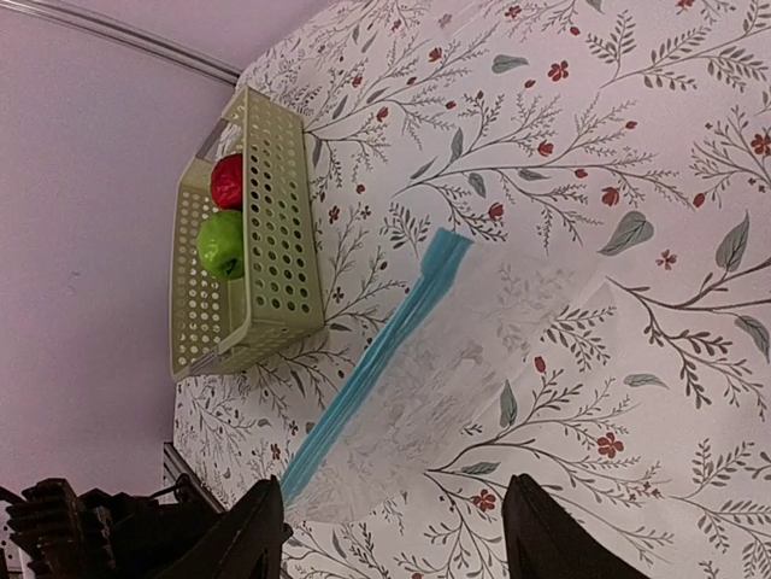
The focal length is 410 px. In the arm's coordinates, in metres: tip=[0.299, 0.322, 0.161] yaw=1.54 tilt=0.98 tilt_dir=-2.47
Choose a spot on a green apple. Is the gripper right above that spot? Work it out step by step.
Green apple: at (221, 235)
Going straight down, the gripper lands at: (585, 428)
Offset right in the image ≈ -0.321 m
Offset up in the image ≈ 0.185 m
Image right, in the arm's axes = (cos(yaw), sin(yaw)) = (cos(1.54), sin(1.54)) = (0.031, 1.000)
Image up, in the arm's axes = (-sin(yaw), cos(yaw)) = (-1.000, 0.031)
Move = offset right · image right + offset up · image up = -0.321 · (0.031, 1.000) + 0.185 · (-1.000, 0.031) = (-0.195, -0.315) m
Target = tip + move = (0.299, 0.322) + (-0.195, -0.315) = (0.104, 0.007) m
Distance to move = √((-0.195)² + (-0.315)²) = 0.370 m
Lined up (within 0.02 m)? 0.370 ≥ 0.02, so no
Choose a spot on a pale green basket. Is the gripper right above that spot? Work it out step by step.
Pale green basket: at (258, 314)
Going straight down, the gripper lands at: (585, 428)
Offset right in the image ≈ -0.215 m
Offset up in the image ≈ 0.086 m
Image right, in the arm's axes = (cos(yaw), sin(yaw)) = (cos(1.54), sin(1.54)) = (0.031, 1.000)
Image up, in the arm's axes = (-sin(yaw), cos(yaw)) = (-1.000, 0.031)
Move = offset right · image right + offset up · image up = -0.215 · (0.031, 1.000) + 0.086 · (-1.000, 0.031) = (-0.093, -0.212) m
Target = tip + move = (0.299, 0.322) + (-0.093, -0.212) = (0.206, 0.110) m
Distance to move = √((-0.093)² + (-0.212)²) = 0.232 m
Lined up (within 0.02 m)? 0.232 ≥ 0.02, so no
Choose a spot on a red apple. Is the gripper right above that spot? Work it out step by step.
Red apple: at (225, 187)
Going straight down, the gripper lands at: (585, 428)
Offset right in the image ≈ -0.337 m
Offset up in the image ≈ 0.252 m
Image right, in the arm's axes = (cos(yaw), sin(yaw)) = (cos(1.54), sin(1.54)) = (0.031, 1.000)
Image up, in the arm's axes = (-sin(yaw), cos(yaw)) = (-1.000, 0.031)
Move = offset right · image right + offset up · image up = -0.337 · (0.031, 1.000) + 0.252 · (-1.000, 0.031) = (-0.262, -0.329) m
Target = tip + move = (0.299, 0.322) + (-0.262, -0.329) = (0.037, -0.007) m
Distance to move = √((-0.262)² + (-0.329)²) = 0.421 m
Lined up (within 0.02 m)? 0.421 ≥ 0.02, so no
